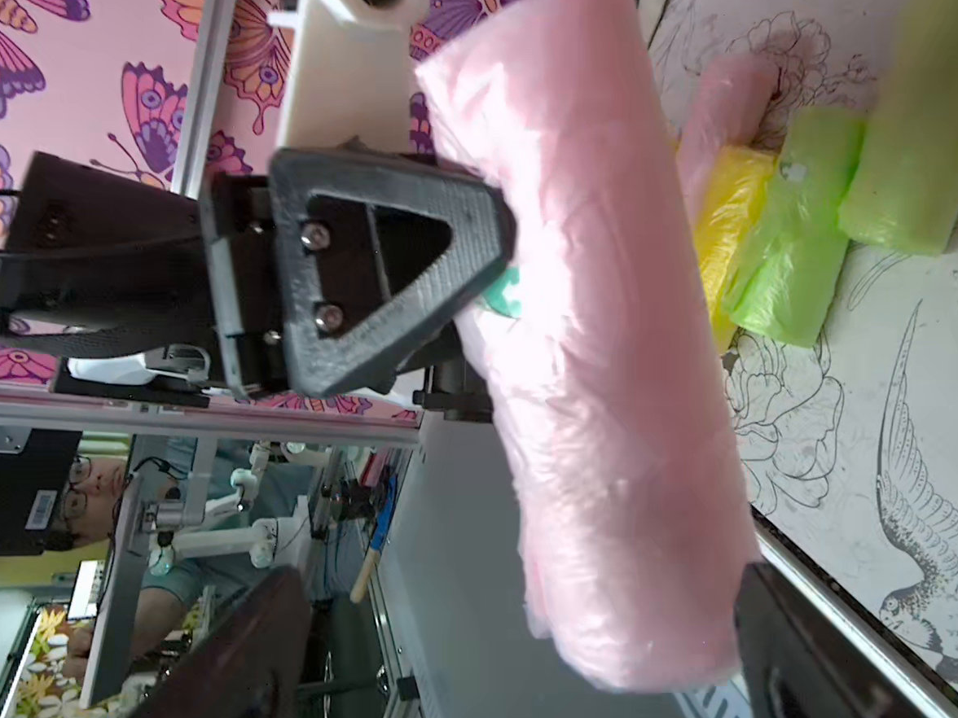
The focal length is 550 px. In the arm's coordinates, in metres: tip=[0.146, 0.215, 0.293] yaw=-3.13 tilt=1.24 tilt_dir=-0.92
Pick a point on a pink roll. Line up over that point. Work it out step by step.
Pink roll: at (599, 371)
Where the gripper would land: (679, 590)
Offset right in the image ~ 0.005 m, ignoring height (the point only appears left of the landing spot because of the viewpoint)
Offset up in the image ~ 0.038 m
Image right, in the arm's axes = (cos(yaw), sin(yaw)) = (cos(-3.13), sin(-3.13)) = (-1.000, -0.012)
Image up, in the arm's axes = (-sin(yaw), cos(yaw)) = (0.012, -1.000)
Move = offset right * image right + offset up * image up = 0.005 * (-1.000, -0.012) + 0.038 * (0.012, -1.000) = (-0.005, -0.038) m
New position = tip + move = (0.146, 0.215) + (-0.005, -0.038) = (0.141, 0.177) m
Distance to move = sqrt((-0.005)**2 + (-0.038)**2) = 0.038 m
Lined up to begin with (within 0.02 m)? 0.038 >= 0.02, so no
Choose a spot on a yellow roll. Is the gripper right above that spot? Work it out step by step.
Yellow roll: at (740, 175)
Where the gripper would land: (679, 590)
Offset right in the image ~ -0.104 m, ignoring height (the point only appears right of the landing spot because of the viewpoint)
Offset up in the image ~ 0.219 m
Image right, in the arm's axes = (cos(yaw), sin(yaw)) = (cos(-3.13), sin(-3.13)) = (-1.000, -0.012)
Image up, in the arm's axes = (-sin(yaw), cos(yaw)) = (0.012, -1.000)
Move = offset right * image right + offset up * image up = -0.104 * (-1.000, -0.012) + 0.219 * (0.012, -1.000) = (0.107, -0.218) m
New position = tip + move = (0.146, 0.215) + (0.107, -0.218) = (0.253, -0.003) m
Distance to move = sqrt(0.107**2 + (-0.218)**2) = 0.243 m
Lined up (within 0.02 m)? 0.243 >= 0.02, so no
